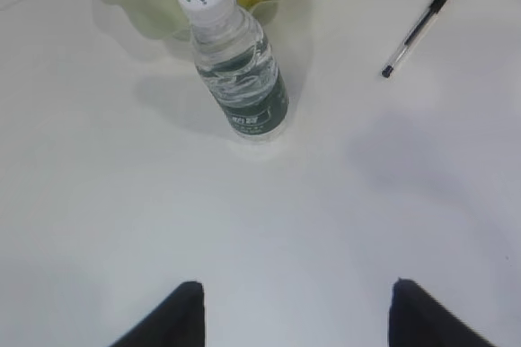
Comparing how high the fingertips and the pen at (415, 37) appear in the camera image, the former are lower.
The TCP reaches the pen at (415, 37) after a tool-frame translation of 11.9 cm to the right, 6.3 cm up and 36.0 cm forward.
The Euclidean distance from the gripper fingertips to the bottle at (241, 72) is 23.0 cm.
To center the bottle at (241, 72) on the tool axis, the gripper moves 3.7 cm to the left and 4.3 cm up.
